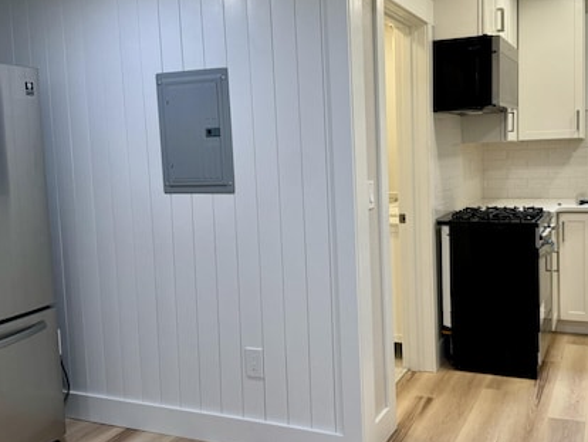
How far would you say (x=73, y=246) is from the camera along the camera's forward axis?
321cm

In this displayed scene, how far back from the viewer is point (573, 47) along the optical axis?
13.4 feet

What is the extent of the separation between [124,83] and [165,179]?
49cm

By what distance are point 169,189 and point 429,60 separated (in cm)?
160

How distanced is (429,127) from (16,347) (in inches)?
89.6

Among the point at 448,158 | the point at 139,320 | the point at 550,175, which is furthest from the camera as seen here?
the point at 550,175

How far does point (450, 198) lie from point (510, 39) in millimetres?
1100

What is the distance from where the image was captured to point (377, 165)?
2717mm

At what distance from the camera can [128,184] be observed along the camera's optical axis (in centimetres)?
300

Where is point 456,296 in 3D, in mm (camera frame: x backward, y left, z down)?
(-3561, -925, 428)

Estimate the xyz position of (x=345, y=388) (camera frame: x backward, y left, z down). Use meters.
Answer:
(-2.60, -0.21, 0.68)

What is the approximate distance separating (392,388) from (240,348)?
2.38ft

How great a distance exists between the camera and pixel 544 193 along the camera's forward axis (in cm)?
456

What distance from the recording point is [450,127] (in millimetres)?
3866

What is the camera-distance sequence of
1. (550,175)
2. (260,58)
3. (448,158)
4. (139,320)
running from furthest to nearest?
(550,175), (448,158), (139,320), (260,58)

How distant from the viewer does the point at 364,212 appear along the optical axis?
2.56m

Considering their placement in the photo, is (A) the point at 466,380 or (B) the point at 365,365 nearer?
(B) the point at 365,365

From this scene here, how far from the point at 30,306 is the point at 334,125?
61.7 inches

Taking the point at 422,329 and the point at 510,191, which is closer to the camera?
the point at 422,329

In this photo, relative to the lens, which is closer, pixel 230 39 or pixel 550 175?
pixel 230 39

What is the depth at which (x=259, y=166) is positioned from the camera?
8.76ft

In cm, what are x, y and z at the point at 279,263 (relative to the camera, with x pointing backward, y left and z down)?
(-269, 6, 18)

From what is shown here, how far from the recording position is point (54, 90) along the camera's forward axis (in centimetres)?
314
